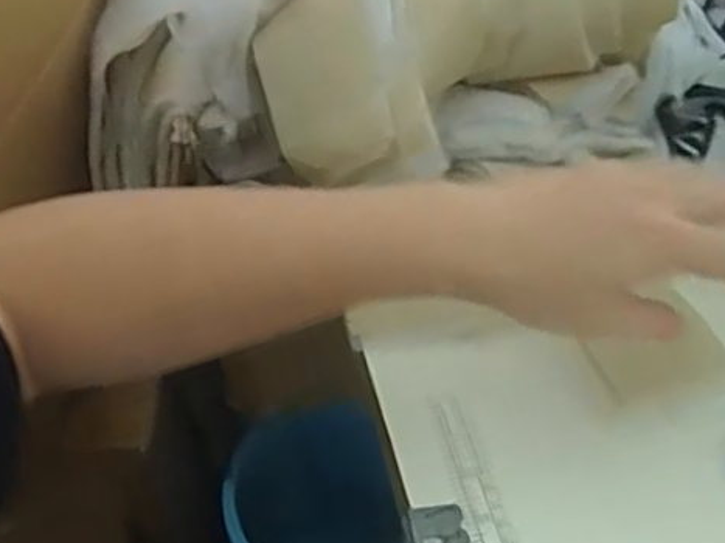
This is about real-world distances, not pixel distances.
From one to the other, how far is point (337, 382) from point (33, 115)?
1.165ft

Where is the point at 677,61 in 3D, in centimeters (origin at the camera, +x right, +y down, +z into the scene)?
(22.5, -15.0, 64.9)

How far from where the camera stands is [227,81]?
1.904 feet

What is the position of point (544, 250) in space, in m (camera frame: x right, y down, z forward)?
(0.075, -0.009, 0.370)

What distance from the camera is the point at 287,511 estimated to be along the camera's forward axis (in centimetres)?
115.7

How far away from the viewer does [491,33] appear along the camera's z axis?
55.4cm

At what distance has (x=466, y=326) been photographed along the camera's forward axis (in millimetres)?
514

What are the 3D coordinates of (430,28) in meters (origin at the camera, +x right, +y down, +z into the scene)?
(0.042, -0.151, 0.549)

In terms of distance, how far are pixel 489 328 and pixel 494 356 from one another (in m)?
0.02

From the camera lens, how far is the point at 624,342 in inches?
19.68

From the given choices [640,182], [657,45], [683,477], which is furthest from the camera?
[657,45]

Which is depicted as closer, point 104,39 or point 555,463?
point 555,463

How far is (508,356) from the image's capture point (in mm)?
505

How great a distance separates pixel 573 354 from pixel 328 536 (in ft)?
2.33

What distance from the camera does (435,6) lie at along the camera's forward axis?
55.2cm

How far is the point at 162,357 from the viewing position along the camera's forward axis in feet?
1.25

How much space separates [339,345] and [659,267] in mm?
438

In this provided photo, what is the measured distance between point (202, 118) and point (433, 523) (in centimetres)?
32.3

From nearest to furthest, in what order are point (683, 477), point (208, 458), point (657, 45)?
point (683, 477), point (657, 45), point (208, 458)

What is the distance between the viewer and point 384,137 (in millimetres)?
500

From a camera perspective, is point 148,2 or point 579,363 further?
point 148,2

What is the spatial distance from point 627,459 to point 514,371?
76mm

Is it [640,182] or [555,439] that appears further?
[555,439]
